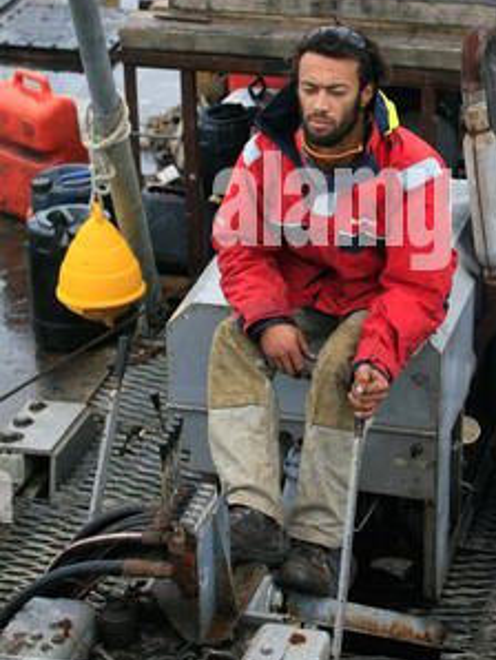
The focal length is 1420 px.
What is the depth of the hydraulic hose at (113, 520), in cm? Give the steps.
Edge pixels: (73, 539), (145, 506)
Actual size ~ 22.9 cm
Apparent size = sqrt((145 - 73)**2 + (539 - 506)**2) = 79 px
Distance = focal length * actual size / apparent size = 1420 * 22.9 / 79 = 411.6 cm
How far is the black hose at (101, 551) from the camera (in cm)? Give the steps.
Edge pixels: (49, 563), (154, 545)
Actual size ~ 29.4 cm
Apparent size = sqrt((154 - 49)**2 + (563 - 545)**2) = 107 px
Distance = focal length * actual size / apparent size = 1420 * 29.4 / 107 = 390.2 cm
